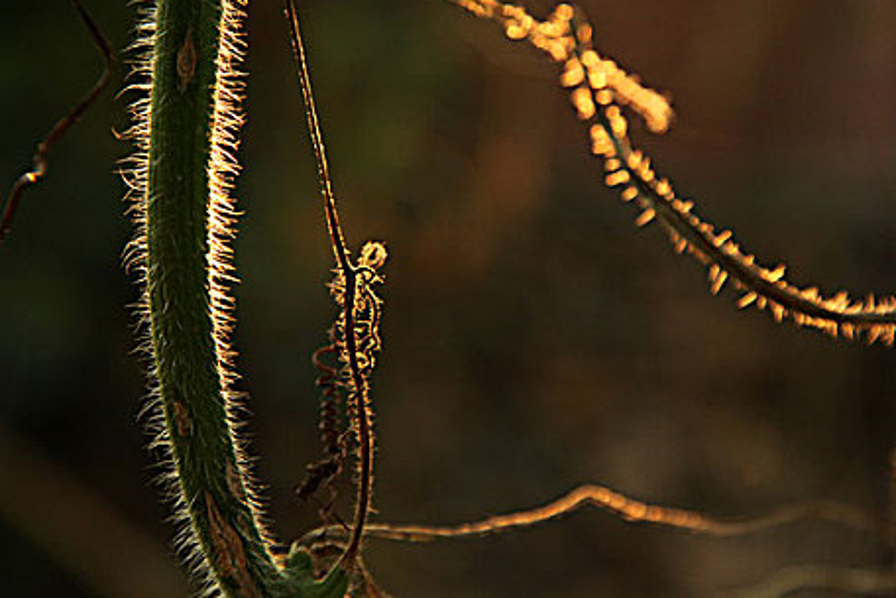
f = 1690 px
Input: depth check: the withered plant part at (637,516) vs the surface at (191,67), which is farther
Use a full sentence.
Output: Checking the withered plant part at (637,516) against the surface at (191,67), the farther from the camera turns out to be the withered plant part at (637,516).
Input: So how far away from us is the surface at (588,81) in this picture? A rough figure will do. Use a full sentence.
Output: Relative to the camera, the surface at (588,81) sits at a depth of 21 cm.
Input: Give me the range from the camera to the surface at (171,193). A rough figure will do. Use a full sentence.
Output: The distance from the camera to the surface at (171,193) is 18 cm.
